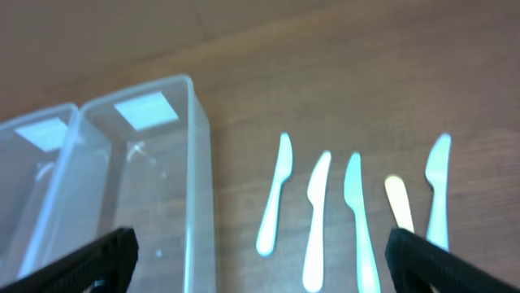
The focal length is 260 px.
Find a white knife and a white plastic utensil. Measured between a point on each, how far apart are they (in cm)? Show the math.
White knife: pixel (437, 163), depth ≈ 32.4 cm
White plastic utensil: pixel (266, 238), depth ≈ 32.9 cm
Gap across the image ≈ 23.3 cm
Depth gap = 32.9 - 32.4 = 0.5 cm
Total distance = sqrt(gap across the image^2 + depth gap^2) = sqrt(23.3^2 + 0.5^2) = 23.3 cm
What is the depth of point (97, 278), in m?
0.075
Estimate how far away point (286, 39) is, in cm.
52.1
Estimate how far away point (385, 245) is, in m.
0.293
